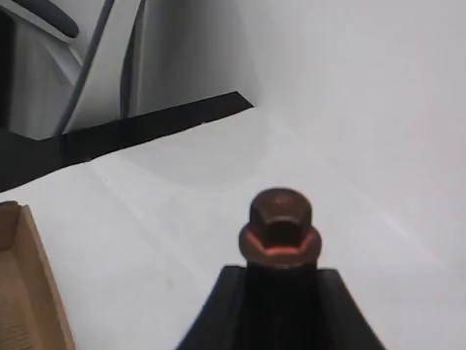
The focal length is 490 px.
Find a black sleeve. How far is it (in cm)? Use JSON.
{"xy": [276, 340], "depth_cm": 10.4}
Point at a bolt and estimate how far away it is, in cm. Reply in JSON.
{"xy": [282, 232], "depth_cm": 10.1}
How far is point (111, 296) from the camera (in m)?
0.383
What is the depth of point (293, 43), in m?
0.648
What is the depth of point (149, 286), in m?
0.405
